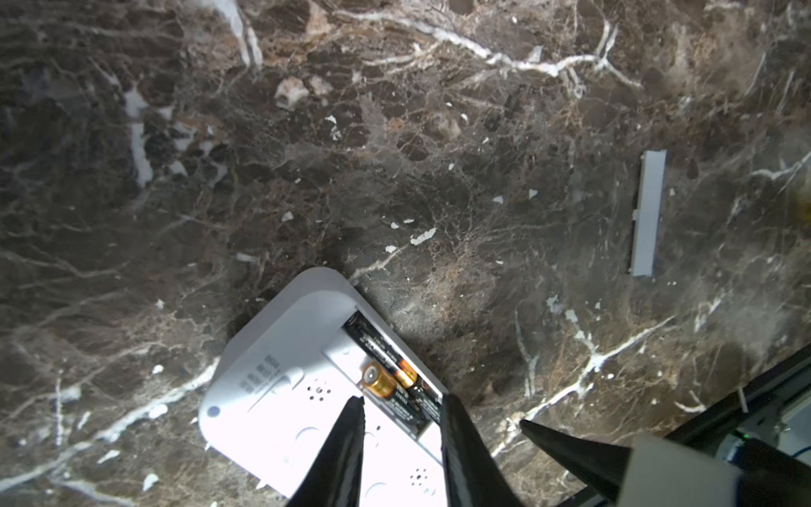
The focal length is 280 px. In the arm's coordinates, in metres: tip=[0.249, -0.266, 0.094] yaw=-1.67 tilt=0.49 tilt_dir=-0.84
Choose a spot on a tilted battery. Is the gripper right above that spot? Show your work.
Tilted battery: pixel (378, 381)
Where the gripper would land: (373, 361)
Error right in the picture: about 0.002 m
Error up in the picture: about -0.008 m
Picture right, in the arm's axes = (cos(yaw), sin(yaw)) = (cos(-1.67), sin(-1.67)) = (-0.099, -0.995)
Picture up, in the arm's axes = (-sin(yaw), cos(yaw)) = (0.995, -0.099)
Move = error right * picture right + error up * picture up = 0.002 * (-0.099, -0.995) + (-0.008) * (0.995, -0.099) = (-0.008, -0.001) m
New position = tip + move = (0.249, -0.266) + (-0.008, -0.001) = (0.241, -0.267) m
Distance to move = sqrt((-0.008)^2 + (-0.001)^2) = 0.008 m
Lined up (within 0.02 m)? 0.008 < 0.02, so yes
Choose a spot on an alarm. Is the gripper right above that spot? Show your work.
Alarm: pixel (263, 395)
Where the gripper would land: (373, 361)
Error right in the picture: about -0.044 m
Error up in the picture: about -0.005 m
Picture right, in the arm's axes = (cos(yaw), sin(yaw)) = (cos(-1.67), sin(-1.67)) = (-0.099, -0.995)
Picture up, in the arm's axes = (-sin(yaw), cos(yaw)) = (0.995, -0.099)
Move = error right * picture right + error up * picture up = -0.044 * (-0.099, -0.995) + (-0.005) * (0.995, -0.099) = (-0.001, 0.044) m
New position = tip + move = (0.249, -0.266) + (-0.001, 0.044) = (0.248, -0.222) m
Distance to move = sqrt((-0.001)^2 + 0.044^2) = 0.044 m
Lined up (within 0.02 m)? 0.044 >= 0.02, so no
